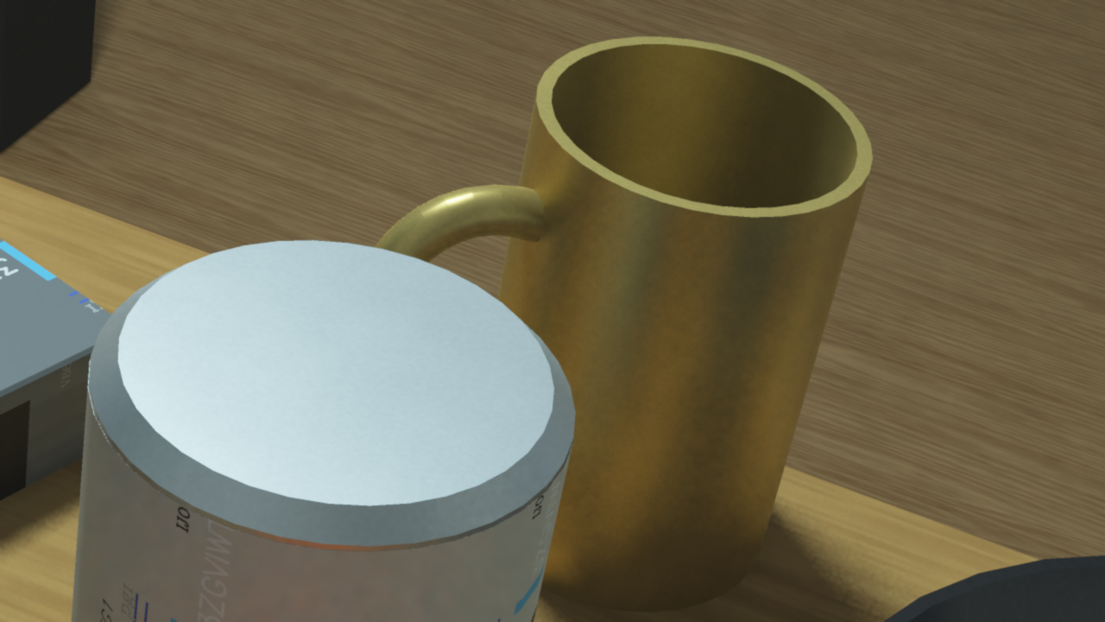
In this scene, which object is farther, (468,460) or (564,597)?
(564,597)

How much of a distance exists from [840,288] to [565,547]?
171.4 cm

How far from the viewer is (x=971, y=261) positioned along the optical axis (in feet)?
7.38

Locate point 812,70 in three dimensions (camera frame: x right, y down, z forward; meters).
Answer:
(0.278, -0.257, 2.516)

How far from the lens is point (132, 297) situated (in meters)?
0.36

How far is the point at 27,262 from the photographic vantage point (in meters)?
0.50

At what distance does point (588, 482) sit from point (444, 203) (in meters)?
0.07

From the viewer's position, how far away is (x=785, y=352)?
459mm

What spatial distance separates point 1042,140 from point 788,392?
6.784ft

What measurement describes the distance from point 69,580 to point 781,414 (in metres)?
0.15

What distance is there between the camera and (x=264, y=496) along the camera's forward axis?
329 mm

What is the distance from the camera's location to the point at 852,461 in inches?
77.06

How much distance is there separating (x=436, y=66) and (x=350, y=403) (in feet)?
6.74

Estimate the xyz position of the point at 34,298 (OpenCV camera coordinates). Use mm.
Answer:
(-108, -3, 492)

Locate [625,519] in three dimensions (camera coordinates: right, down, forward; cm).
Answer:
(1.5, 4.2, 47.3)

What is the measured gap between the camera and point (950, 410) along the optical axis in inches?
80.38

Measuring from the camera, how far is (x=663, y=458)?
1.523 ft

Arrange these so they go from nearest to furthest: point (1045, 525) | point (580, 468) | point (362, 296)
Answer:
point (362, 296), point (580, 468), point (1045, 525)

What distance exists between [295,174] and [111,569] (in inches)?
72.48

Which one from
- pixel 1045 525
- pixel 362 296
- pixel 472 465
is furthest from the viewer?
pixel 1045 525

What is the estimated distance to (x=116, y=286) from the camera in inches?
21.66

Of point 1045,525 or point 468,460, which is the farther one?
point 1045,525

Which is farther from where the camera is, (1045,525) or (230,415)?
(1045,525)
